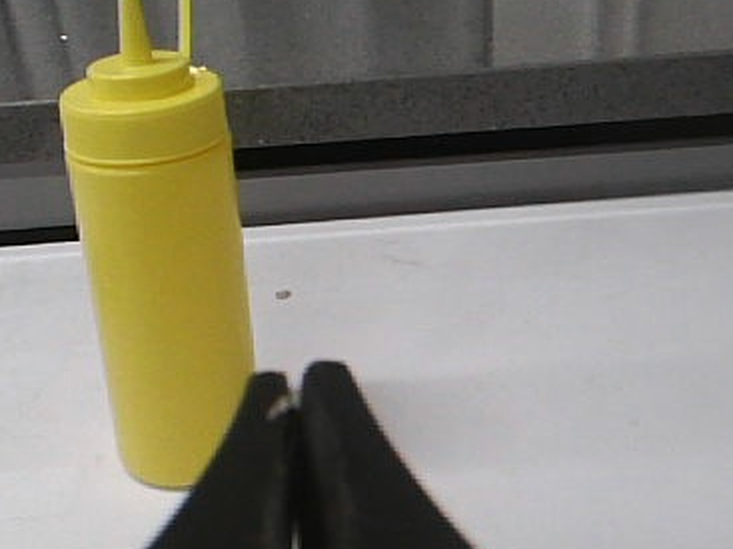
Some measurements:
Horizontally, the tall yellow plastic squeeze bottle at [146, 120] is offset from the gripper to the left.
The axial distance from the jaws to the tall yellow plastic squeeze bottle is 22 cm.
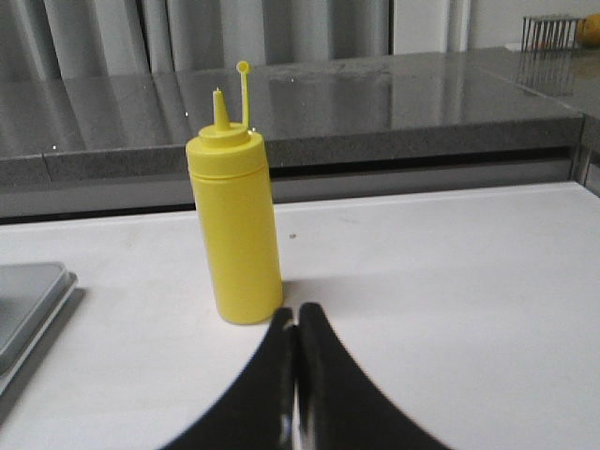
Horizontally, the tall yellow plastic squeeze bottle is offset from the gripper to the left.
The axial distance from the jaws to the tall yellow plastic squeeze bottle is 22 cm.
